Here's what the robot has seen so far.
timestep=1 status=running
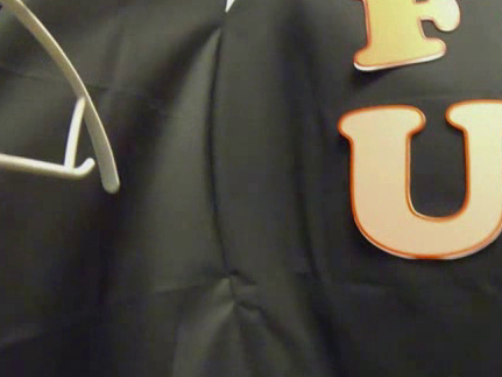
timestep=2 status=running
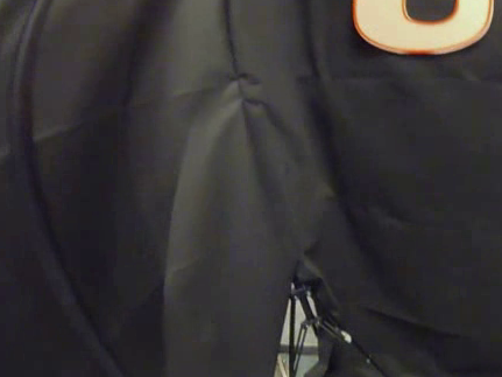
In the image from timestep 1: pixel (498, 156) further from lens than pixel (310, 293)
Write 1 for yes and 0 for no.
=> 0
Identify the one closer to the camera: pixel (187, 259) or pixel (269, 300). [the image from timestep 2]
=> That would be pixel (187, 259).
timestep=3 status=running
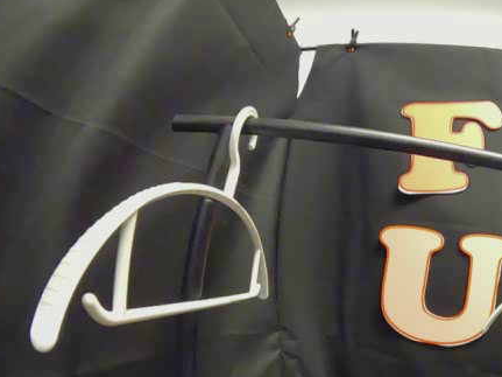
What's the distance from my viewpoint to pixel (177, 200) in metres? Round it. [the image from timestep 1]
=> It's roughly 0.75 m from the lens.
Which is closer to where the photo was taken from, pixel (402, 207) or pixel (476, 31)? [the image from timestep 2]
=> Should be pixel (476, 31).
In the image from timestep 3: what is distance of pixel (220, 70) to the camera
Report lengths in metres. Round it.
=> Approximately 0.85 m.
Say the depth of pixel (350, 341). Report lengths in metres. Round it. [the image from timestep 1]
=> Around 0.66 m.
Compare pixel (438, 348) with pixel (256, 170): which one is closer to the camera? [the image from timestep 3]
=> pixel (438, 348)
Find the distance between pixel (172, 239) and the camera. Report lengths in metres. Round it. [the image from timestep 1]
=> Looks like 0.72 m.
